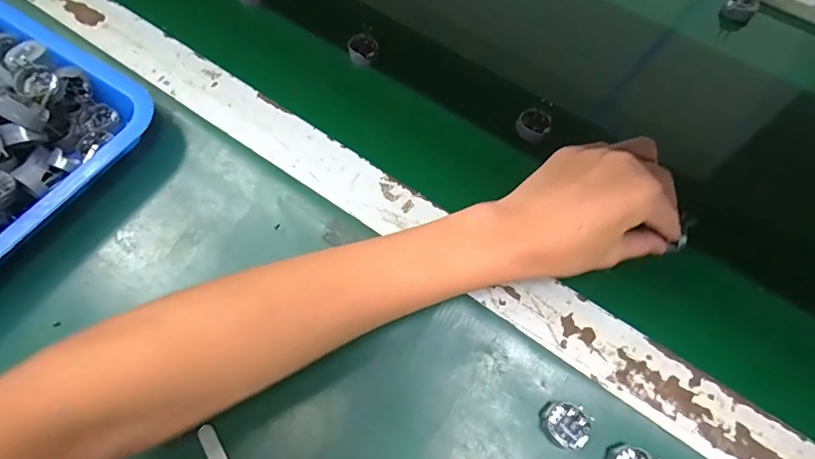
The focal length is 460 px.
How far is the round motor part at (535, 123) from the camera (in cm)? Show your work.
Opposite edges: (514, 125), (551, 125)
Physical span: about 3.1 cm
Apparent span = 551 - 514 = 37 px
Depth = focal length * physical span / apparent span = 460 * 3.1 / 37 = 38.5 cm
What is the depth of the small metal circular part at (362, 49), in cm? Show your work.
Opposite edges: (362, 32), (363, 66)
Physical span: about 3.1 cm
Apparent span = sqrt((363 - 362)^2 + (66 - 32)^2) = 34 px
Depth = focal length * physical span / apparent span = 460 * 3.1 / 34 = 41.9 cm
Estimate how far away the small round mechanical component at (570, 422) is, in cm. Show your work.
Opposite edges: (539, 420), (594, 420)
Physical span: about 3.4 cm
Apparent span = 594 - 539 = 55 px
Depth = focal length * physical span / apparent span = 460 * 3.4 / 55 = 28.4 cm
